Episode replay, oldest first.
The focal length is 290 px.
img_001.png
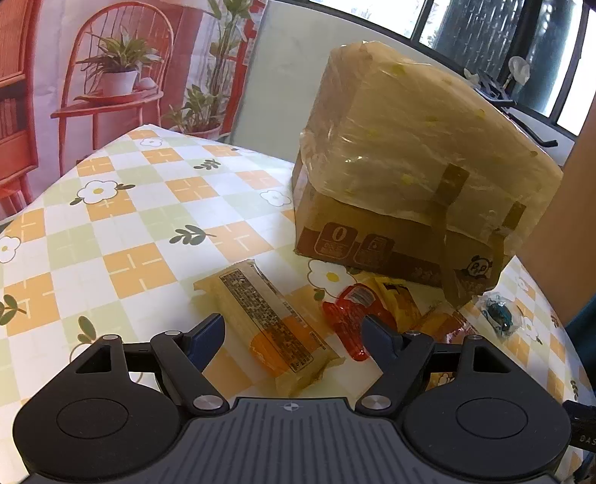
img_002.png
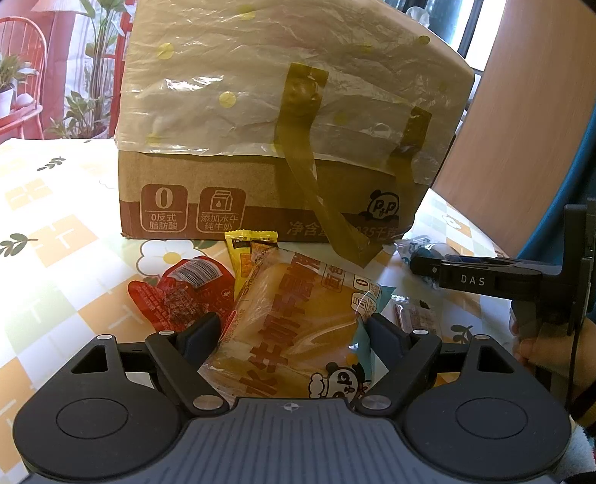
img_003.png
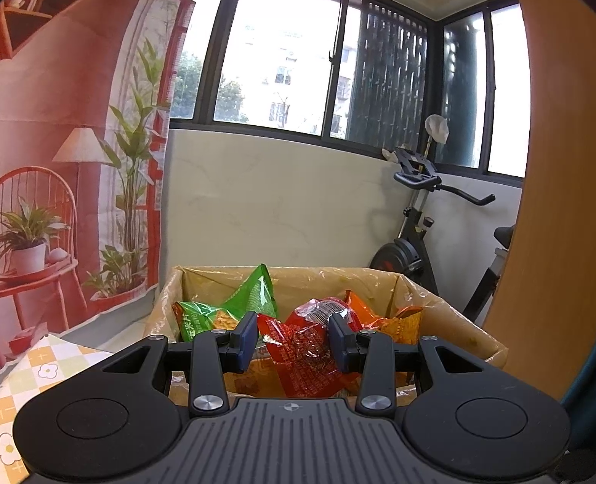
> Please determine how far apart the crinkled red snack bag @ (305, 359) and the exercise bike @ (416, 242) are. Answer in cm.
133.1
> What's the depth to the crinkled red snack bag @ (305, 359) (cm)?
14.7
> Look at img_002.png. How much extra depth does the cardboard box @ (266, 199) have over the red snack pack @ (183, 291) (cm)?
5.3
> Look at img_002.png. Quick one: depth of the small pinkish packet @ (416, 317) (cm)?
23.1
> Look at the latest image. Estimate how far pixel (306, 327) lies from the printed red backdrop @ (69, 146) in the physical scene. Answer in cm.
99.4
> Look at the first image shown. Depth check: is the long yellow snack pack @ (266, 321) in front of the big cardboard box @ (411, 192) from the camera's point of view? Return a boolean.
True
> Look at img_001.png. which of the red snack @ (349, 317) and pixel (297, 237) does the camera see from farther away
pixel (297, 237)
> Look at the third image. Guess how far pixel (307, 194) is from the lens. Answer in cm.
161.5
